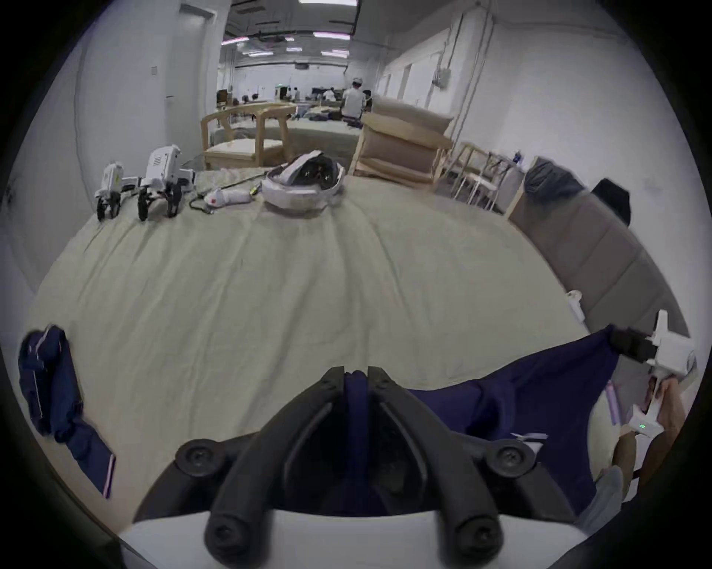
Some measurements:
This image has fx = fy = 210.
Query: Is the gap between the camera and the surface at <511, 175> smaller than 100 centimeters? (Y/N)
Result: N
Query: Is the gap between the camera and the surface at <267, 374> smaller than 57 centimeters? (Y/N)
Result: Y
Query: Is the gap between the camera and the surface at <410, 303> smaller than 20 centimeters? (Y/N)
Result: N
Query: Is the gap between the camera and the surface at <528, 325> smaller than 80 centimeters? (Y/N)
Result: Y
Query: Is the gap between the camera and the surface at <481, 269> smaller than 20 centimeters? (Y/N)
Result: N
Query: Is the gap between the camera and the surface at <482, 246> smaller than 33 centimeters? (Y/N)
Result: N
